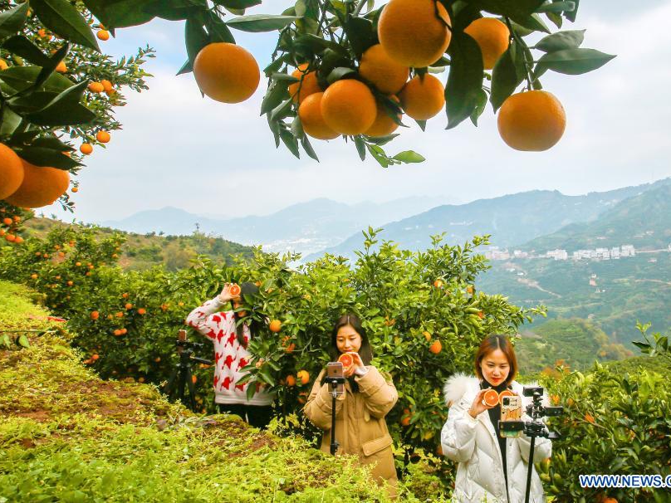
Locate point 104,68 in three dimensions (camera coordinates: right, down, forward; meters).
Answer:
(-1.90, -1.51, 3.45)

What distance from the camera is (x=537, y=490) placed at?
169 centimetres

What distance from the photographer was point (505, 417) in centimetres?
146

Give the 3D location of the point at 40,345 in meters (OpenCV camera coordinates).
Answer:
(-2.41, 0.77, 3.43)

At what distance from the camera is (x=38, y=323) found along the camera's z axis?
157 inches

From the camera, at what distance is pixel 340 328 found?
2043mm

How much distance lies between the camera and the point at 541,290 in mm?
61524

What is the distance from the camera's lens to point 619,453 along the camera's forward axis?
1.61m

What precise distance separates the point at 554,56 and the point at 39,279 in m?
7.97

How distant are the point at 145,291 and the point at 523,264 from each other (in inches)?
3072

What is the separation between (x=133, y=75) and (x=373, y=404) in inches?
133

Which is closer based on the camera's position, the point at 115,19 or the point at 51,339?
the point at 115,19

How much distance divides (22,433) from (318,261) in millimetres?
2051

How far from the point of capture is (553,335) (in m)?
30.7

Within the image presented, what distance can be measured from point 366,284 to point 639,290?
6309cm

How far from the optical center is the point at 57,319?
189 inches

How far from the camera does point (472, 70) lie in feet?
1.28

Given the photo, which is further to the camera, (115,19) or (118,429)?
(118,429)

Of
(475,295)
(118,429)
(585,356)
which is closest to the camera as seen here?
(118,429)

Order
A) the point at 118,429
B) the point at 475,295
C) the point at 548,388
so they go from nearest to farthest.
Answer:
1. the point at 118,429
2. the point at 548,388
3. the point at 475,295

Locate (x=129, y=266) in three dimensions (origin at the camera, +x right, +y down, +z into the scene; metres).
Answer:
(-9.08, 0.65, 18.55)

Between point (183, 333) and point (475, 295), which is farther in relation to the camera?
point (475, 295)

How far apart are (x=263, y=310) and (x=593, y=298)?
6271 centimetres
